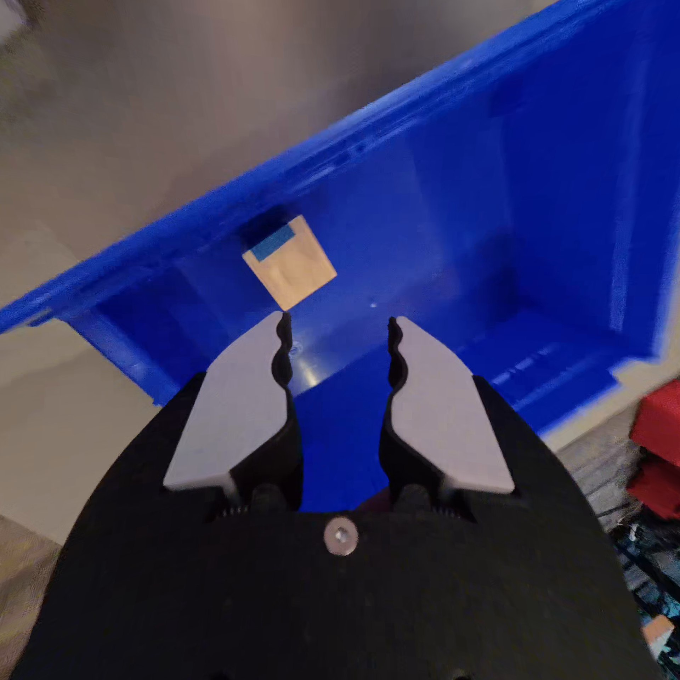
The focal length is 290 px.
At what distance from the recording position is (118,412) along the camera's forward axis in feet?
0.671

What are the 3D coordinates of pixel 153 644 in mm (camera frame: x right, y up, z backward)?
(-25, -41, -38)

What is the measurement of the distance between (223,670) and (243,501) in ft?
0.100

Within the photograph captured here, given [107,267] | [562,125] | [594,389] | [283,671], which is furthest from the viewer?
[594,389]

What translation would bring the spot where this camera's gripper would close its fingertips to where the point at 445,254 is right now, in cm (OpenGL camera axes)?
(8.5, 5.9, -8.7)

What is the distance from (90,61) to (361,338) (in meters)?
0.215

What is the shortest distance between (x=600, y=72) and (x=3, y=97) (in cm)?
28.6

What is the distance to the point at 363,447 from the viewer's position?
0.233 m

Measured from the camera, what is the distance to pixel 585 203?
18.1 centimetres

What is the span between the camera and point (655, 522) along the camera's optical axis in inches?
100.58

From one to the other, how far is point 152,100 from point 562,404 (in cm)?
30.9

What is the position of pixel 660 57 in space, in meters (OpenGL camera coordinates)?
(0.141, 0.125, -0.126)

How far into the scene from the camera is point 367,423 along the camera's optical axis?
0.818 ft

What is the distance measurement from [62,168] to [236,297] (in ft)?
0.344

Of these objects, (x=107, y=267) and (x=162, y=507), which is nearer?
(x=162, y=507)

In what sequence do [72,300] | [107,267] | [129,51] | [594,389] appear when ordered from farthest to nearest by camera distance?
[594,389] → [129,51] → [72,300] → [107,267]

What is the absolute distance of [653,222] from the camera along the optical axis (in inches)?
6.28

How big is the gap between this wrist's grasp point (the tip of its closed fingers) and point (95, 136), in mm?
156

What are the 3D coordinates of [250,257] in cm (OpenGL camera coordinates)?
(-4.8, 4.4, -15.2)

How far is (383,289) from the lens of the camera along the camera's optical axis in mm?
227

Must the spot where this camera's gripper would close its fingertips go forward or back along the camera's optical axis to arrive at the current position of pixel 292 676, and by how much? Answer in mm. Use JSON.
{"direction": "back", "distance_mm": 107}

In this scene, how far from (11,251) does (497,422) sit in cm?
24.2

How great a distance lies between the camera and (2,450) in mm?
191

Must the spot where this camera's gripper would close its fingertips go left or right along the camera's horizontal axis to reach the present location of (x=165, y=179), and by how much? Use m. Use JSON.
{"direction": "left", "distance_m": 0.099}

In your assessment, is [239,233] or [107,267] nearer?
[107,267]

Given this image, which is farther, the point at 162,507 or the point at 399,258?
the point at 399,258

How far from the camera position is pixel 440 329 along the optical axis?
259 mm
